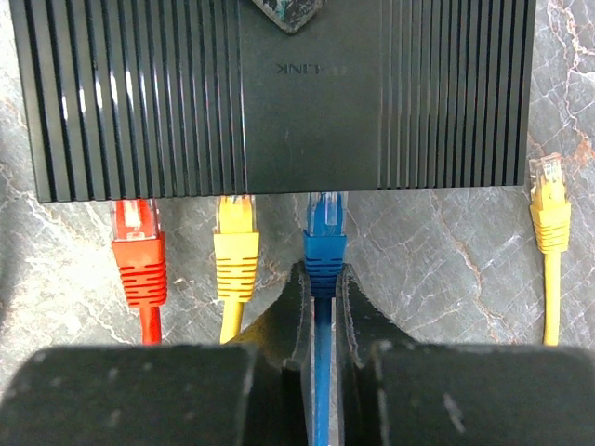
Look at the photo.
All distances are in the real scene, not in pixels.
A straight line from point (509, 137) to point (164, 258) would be 11.6 centimeters long.
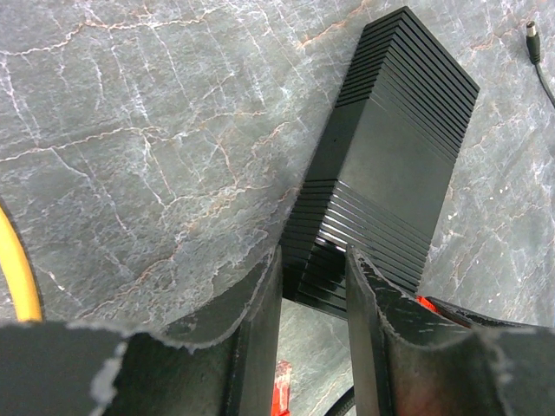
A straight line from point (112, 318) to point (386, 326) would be 10.1 centimeters long.
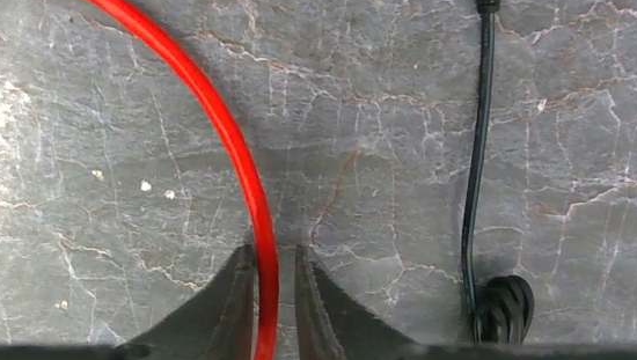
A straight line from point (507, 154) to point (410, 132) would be 3.3 centimeters long.
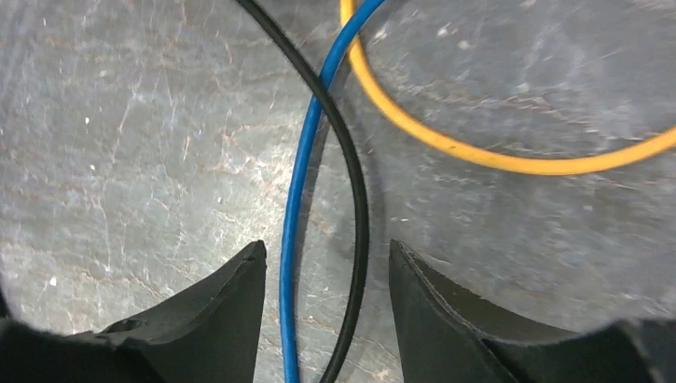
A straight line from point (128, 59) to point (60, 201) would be 9.2 centimeters long.
